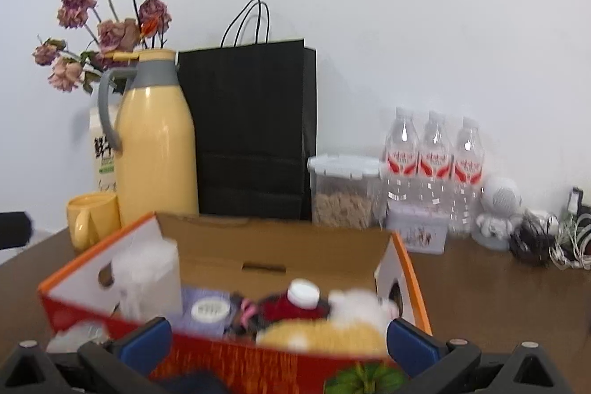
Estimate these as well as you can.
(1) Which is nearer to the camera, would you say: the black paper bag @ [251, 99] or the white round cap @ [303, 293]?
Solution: white round cap
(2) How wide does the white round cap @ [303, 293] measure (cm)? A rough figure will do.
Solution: 3
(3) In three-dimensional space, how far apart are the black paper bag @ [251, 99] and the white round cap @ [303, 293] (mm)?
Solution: 368
